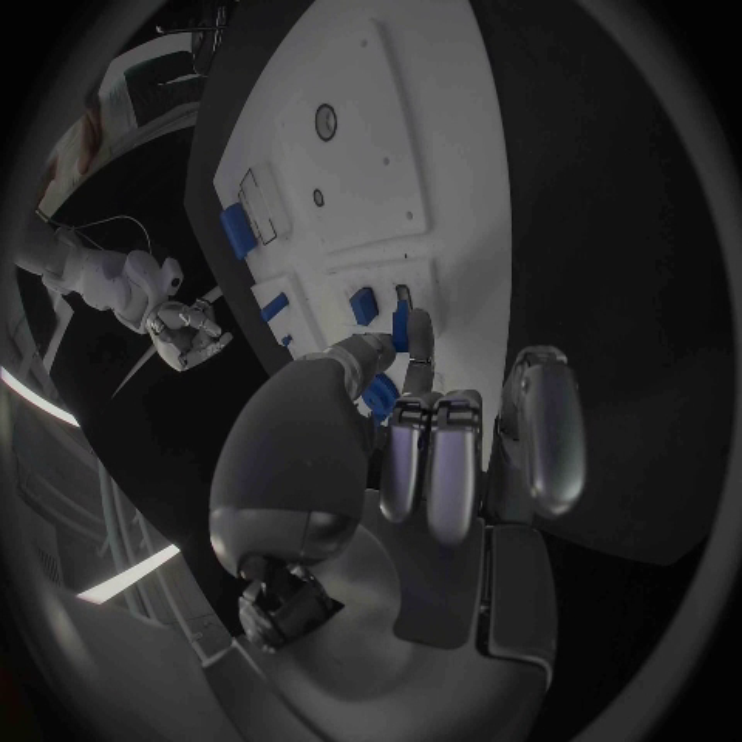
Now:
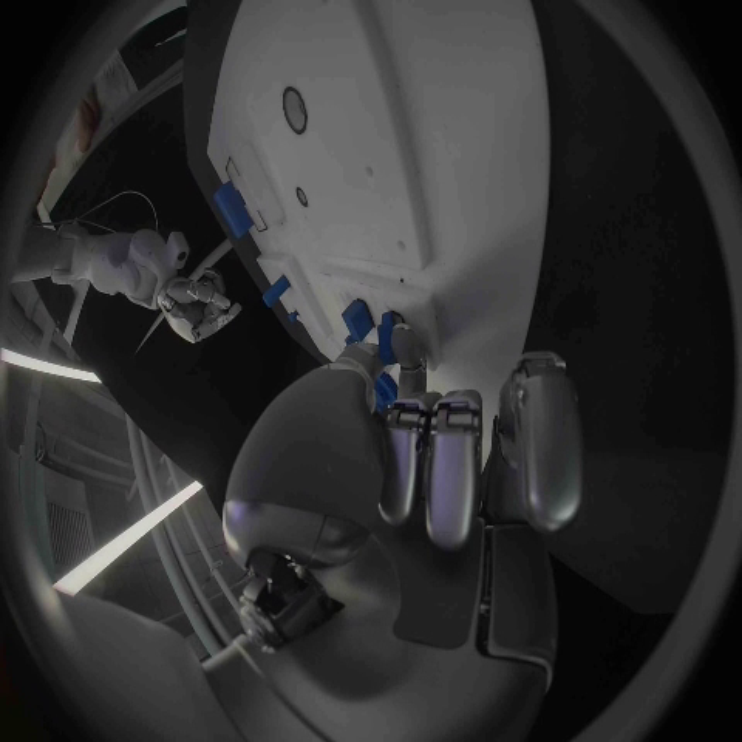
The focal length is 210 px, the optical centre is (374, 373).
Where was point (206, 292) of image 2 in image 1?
[198, 318]
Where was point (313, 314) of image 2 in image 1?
[308, 330]
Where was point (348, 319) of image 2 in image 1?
[356, 303]
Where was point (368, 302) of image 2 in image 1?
[374, 286]
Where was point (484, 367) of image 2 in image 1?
[482, 316]
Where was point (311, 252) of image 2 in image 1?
[315, 260]
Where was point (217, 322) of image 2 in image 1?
[206, 350]
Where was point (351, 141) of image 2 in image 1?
[373, 140]
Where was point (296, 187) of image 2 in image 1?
[313, 190]
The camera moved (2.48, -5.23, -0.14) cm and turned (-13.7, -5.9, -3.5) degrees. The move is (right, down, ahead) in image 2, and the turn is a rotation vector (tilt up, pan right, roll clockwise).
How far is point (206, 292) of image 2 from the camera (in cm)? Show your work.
In image 1: (198, 318)
Lens distortion: too large to triangulate
Depth by eye ≈ 29.1 cm
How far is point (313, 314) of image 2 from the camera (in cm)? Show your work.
In image 1: (308, 330)
Lens distortion: too large to triangulate
Depth by eye ≈ 26.2 cm
